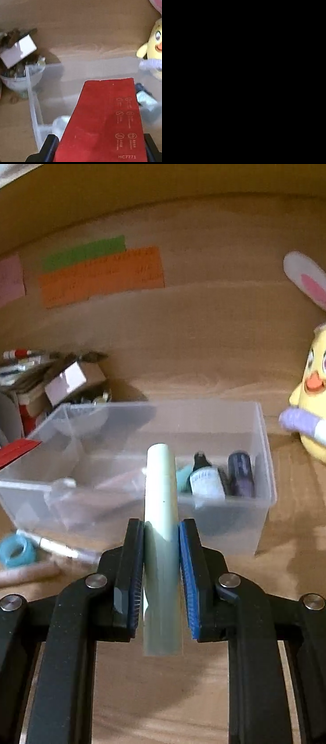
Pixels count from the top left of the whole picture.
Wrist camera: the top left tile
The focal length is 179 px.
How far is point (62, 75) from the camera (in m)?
0.34
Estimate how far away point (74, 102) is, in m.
0.36
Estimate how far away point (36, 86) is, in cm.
33.5
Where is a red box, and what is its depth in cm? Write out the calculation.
Location: (102, 135)
Opposite edges: (58, 146), (144, 141)
Span in pixels = √((144 − 58)² + (146 − 141)²) = 86 px
Real span ≈ 5.3 cm
Depth = focal length × real span ÷ span in pixels = 179 × 5.3 ÷ 86 = 11.0 cm
